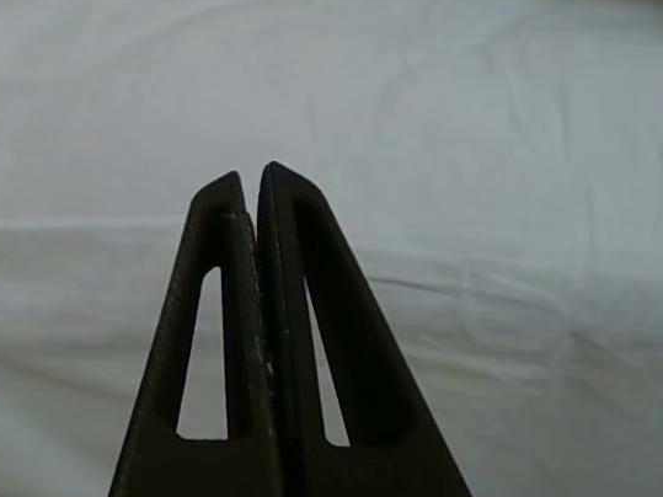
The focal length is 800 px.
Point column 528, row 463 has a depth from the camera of 40.8 cm.
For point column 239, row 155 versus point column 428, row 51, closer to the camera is point column 239, row 155.
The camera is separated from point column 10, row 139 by 34.0 cm.
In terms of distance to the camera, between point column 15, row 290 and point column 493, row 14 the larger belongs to point column 493, row 14.
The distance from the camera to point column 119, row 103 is 35.6 cm.
